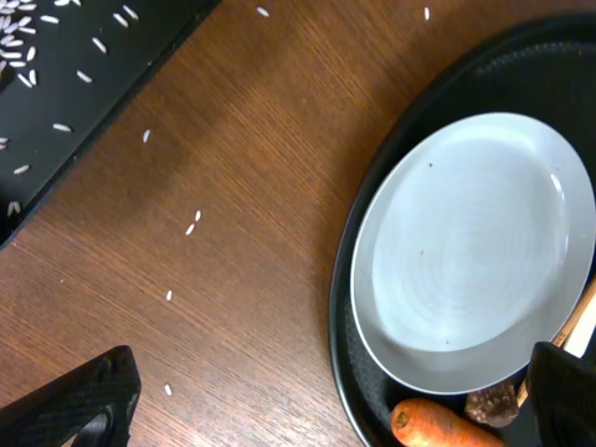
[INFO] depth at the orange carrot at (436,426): 25.9 centimetres
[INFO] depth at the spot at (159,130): 21.0 centimetres
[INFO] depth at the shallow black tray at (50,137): 19.7 centimetres
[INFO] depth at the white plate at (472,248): 26.6 centimetres
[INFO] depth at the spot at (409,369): 26.5 centimetres
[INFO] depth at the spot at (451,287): 26.8 centimetres
